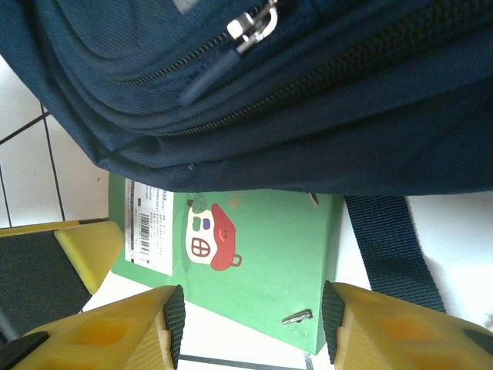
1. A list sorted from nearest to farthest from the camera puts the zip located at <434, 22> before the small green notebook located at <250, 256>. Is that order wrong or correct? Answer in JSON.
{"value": "correct"}
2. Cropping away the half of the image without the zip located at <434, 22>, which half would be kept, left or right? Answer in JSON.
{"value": "right"}
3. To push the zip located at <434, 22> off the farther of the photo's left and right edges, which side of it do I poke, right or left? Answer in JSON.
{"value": "right"}
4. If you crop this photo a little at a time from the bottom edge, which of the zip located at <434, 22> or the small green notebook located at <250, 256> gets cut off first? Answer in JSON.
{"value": "the small green notebook"}
